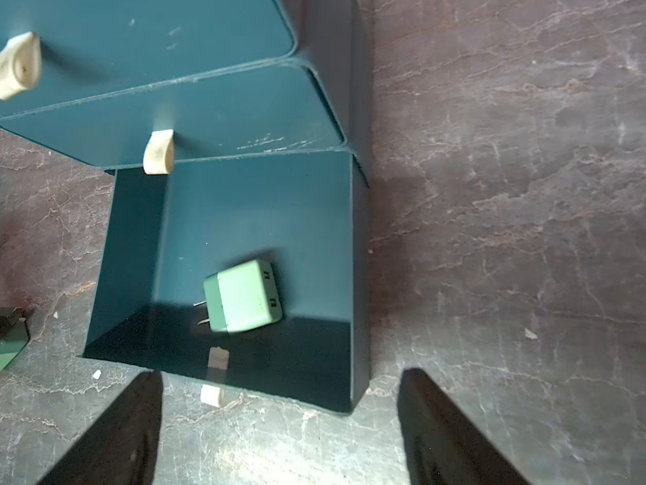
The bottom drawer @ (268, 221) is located 0.182m from the end effector's fingertips.
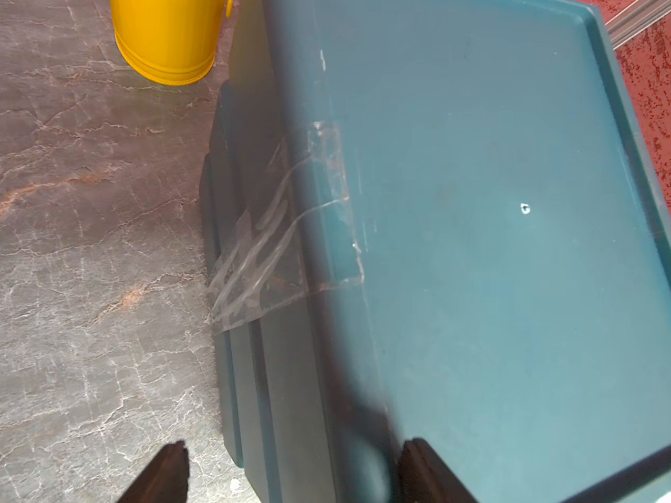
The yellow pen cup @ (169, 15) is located 0.295m from the end effector's fingertips.
